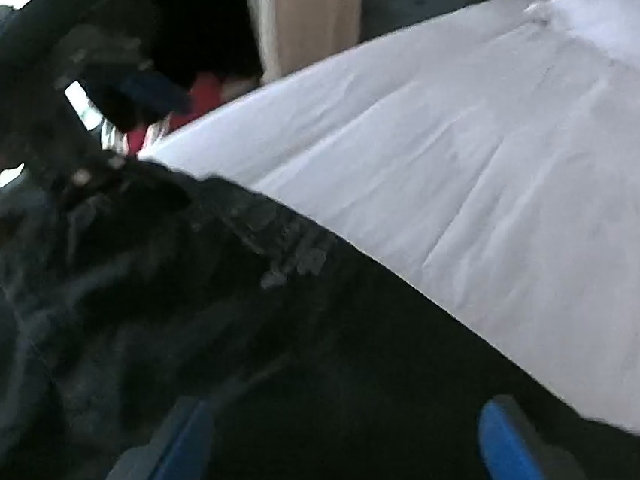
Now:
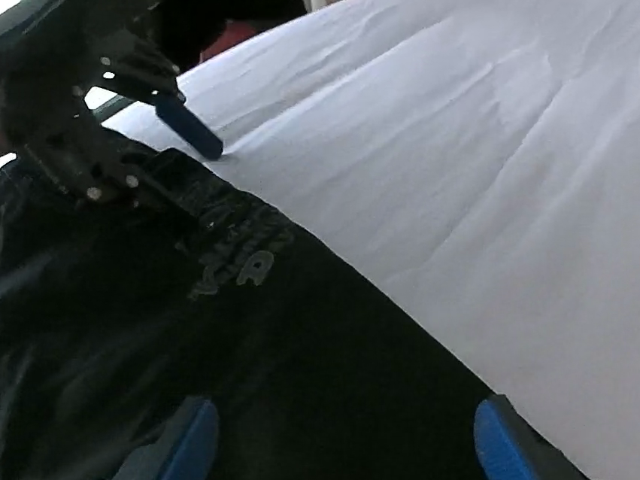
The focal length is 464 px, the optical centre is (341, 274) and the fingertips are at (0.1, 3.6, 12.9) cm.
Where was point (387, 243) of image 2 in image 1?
[391, 254]
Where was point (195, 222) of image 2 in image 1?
[247, 224]
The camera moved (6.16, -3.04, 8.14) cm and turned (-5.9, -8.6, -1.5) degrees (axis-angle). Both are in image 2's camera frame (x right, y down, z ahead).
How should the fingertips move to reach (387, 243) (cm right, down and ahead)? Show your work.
Same point in image 1: (391, 254)
Lens distortion: small
Corrected for the turn = (391, 254) rotated by (5.9, 8.6, 1.5) degrees = (465, 207)
Disparity in x = 465 - 387 = 78 px
Pixels from centre = 465 - 341 = 124 px
Depth = (focal length × move right - pixels from centre × move ahead) / disparity = (464 × 6.16 - 124 × 8.14) / 78 = (2858.24 - 1009.36) / 78 = 1848.88 / 78 = 23.7 cm
Right of the camera = (x - centre x) × depth / focal length = (387 - 341) × 23.7 / 464 = 2.3 cm
Down from the camera = (y - centre y) × depth / focal length = (243 - 274) × 23.7 / 464 = -1.6 cm
Offset = (right, down, depth) - fingertips = (2.3, -1.6, 23.7) - (0.1, 3.6, 12.9) = (2.2, -5.2, 10.8) cm
Between the fingers? no
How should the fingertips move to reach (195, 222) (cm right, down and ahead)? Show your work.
Same point in image 1: (247, 224)
Lens distortion: small
Corrected for the turn = (247, 224) rotated by (5.9, 8.6, 1.5) degrees = (319, 175)
Disparity in x = 319 - 195 = 124 px
Pixels from centre = 319 - 341 = -22 px
Depth = (focal length × move right - pixels from centre × move ahead) / disparity = (464 × 6.16 - (-22) × 8.14) / 124 = (2858.24 - (-179.08)) / 124 = 3037.32 / 124 = 24.5 cm
Right of the camera ≈ -8.0 cm
Down from the camera ≈ -2.8 cm
Offset = (right, down, depth) - fingertips = (-8.0, -2.8, 24.5) - (0.1, 3.6, 12.9) = (-8.1, -6.4, 11.6) cm
Between the fingers? no
